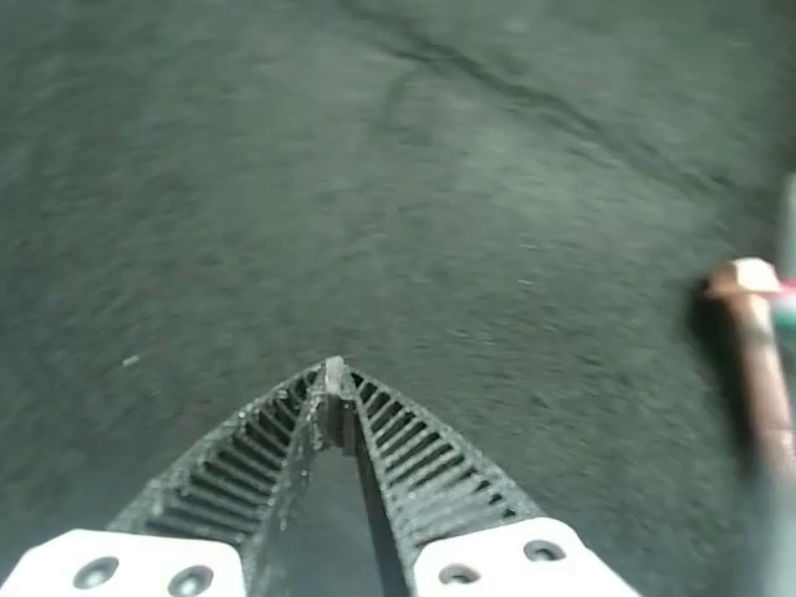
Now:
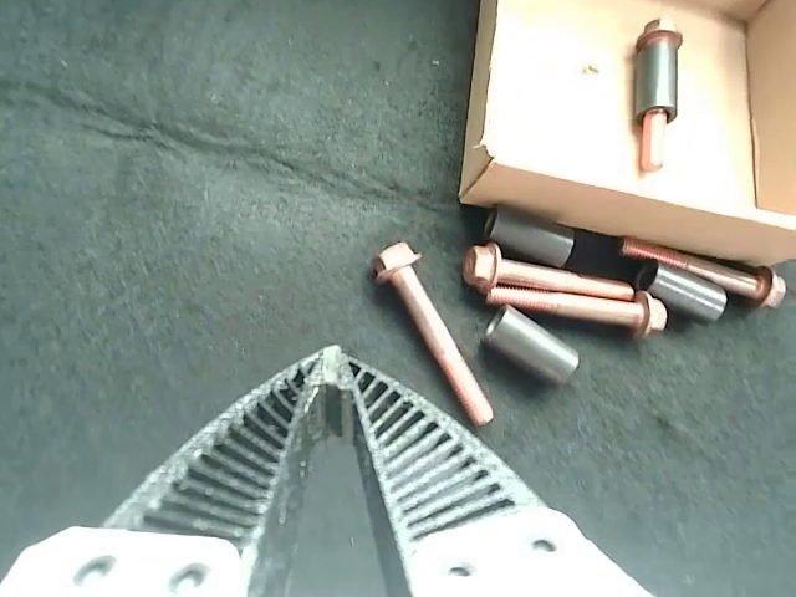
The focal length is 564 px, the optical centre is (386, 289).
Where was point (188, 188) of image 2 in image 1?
[461, 128]
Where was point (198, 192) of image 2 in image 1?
[471, 135]
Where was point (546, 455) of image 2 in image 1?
out of view
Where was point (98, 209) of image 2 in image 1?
[355, 133]
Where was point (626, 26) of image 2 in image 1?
out of view
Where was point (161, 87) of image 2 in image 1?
[455, 2]
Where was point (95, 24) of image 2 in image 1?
out of view
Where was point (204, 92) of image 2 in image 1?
[508, 17]
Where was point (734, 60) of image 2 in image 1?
out of view
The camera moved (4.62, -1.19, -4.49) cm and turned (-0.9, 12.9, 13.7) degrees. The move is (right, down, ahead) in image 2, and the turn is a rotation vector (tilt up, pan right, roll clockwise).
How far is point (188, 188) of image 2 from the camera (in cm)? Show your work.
Same point in image 1: (461, 128)
Lens distortion: small
Corrected for the turn = (461, 128) rotated by (0.9, -12.9, -13.7) degrees = (293, 120)
Shift in x = 293 - 188 = 105 px
Pixels from centre = 293 - 386 = -93 px
Depth = (focal length × move right - pixels from centre × move ahead) / shift = (564 × 4.62 - (-93) × (-4.49)) / 105 = (2605.68 - 417.57) / 105 = 2188.11 / 105 = 20.8 cm
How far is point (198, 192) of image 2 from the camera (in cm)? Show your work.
Same point in image 1: (471, 135)
Lens distortion: small
Corrected for the turn = (471, 135) rotated by (0.9, -12.9, -13.7) degrees = (305, 125)
Shift in x = 305 - 198 = 107 px
Pixels from centre = 305 - 386 = -81 px
Depth = (focal length × move right - pixels from centre × move ahead) / shift = (564 × 4.62 - (-81) × (-4.49)) / 107 = (2605.68 - 363.69) / 107 = 2241.99 / 107 = 21.0 cm
